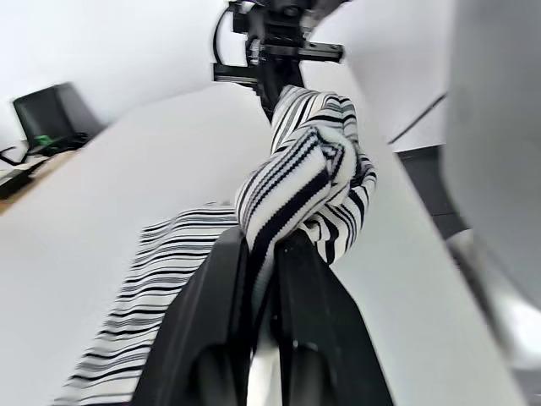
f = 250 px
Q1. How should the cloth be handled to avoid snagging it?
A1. Grip gently, move slowly

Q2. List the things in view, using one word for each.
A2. Cloth, table, grippers, cable, wall

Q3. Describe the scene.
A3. Black gripper fingers in the foreground reach toward a striped black and white cloth over a pale table. Part of the cloth is bunched up near another black mechanical device, while the rest lies on the table. A dark object and some cables are at the left, against a white wall.

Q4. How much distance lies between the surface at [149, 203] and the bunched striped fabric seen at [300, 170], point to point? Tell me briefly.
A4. I'd say 34.6 centimetres.

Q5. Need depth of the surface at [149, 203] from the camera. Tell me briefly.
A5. 36.5 centimetres, roughly.

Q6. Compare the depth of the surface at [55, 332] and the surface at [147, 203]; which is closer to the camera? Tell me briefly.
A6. The nearer one is the surface at [55, 332].

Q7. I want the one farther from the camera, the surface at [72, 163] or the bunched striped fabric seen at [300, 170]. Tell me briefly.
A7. the surface at [72, 163]

